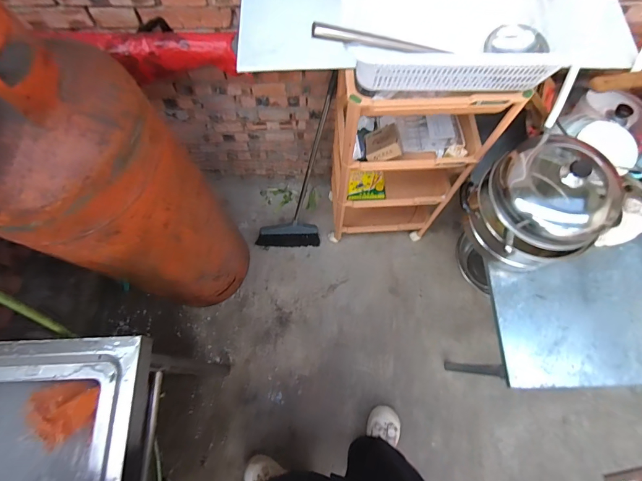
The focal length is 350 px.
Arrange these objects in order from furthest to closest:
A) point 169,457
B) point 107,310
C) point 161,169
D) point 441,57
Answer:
point 107,310, point 169,457, point 161,169, point 441,57

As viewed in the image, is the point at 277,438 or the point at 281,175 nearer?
the point at 277,438

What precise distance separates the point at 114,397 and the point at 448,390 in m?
1.077

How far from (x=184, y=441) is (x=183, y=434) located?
0.024m

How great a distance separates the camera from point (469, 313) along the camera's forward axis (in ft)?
4.429

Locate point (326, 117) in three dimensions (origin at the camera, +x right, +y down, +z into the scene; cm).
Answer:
(2.0, -40.9, 116.4)

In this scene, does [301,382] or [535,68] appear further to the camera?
[301,382]

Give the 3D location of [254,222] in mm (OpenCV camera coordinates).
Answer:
(-302, -80, 1589)

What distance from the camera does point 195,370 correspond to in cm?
138.6

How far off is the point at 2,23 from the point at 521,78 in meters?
0.858

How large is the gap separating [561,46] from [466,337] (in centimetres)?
97.9

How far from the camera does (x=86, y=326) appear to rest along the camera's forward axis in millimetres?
1411

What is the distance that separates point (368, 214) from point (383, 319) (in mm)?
425

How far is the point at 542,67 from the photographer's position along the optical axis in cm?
66.7

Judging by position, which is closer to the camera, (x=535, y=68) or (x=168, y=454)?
(x=535, y=68)

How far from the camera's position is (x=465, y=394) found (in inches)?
49.46

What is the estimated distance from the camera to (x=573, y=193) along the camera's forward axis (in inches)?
32.91

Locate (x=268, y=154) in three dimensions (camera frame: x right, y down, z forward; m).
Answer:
(-0.214, -0.353, 1.430)

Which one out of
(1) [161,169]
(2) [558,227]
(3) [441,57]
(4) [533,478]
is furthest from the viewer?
(4) [533,478]

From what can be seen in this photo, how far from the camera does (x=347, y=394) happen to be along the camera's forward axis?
1301mm

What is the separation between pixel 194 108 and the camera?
1.179m

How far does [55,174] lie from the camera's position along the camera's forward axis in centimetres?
57.7

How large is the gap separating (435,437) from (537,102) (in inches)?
43.44
